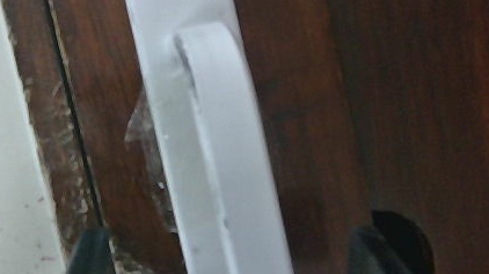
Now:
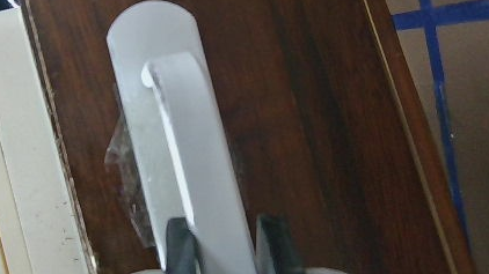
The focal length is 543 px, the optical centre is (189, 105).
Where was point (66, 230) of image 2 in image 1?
[43, 246]
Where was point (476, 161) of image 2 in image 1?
out of view
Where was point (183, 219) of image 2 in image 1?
moved
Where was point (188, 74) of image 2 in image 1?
moved
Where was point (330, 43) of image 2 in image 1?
out of view
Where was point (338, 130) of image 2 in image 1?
out of view
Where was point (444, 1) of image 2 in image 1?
out of view
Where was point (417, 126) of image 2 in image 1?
out of view
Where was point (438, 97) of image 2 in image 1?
out of view
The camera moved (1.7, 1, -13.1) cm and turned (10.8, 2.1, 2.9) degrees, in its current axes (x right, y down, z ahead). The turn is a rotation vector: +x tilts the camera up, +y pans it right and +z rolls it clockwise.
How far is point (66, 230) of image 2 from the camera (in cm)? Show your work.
Same point in image 1: (43, 246)
Lens distortion: small
Without the rotation = (43, 246) rotated by (-10.8, -2.1, -2.9) degrees = (21, 373)
Disparity in y = 373 - 230 = 143 px
Pixels from centre = 373 - 105 = 268 px
Depth = (focal length * move down - pixels from centre * move ahead) / disparity = (543 * 1 - 268 * (-13.1)) / 143 = (543 - (-3510.8)) / 143 = 4053.8 / 143 = 28.3 cm
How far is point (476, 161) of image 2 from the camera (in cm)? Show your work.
Same point in image 1: out of view, so can't triangulate
Depth: about 28.3 cm
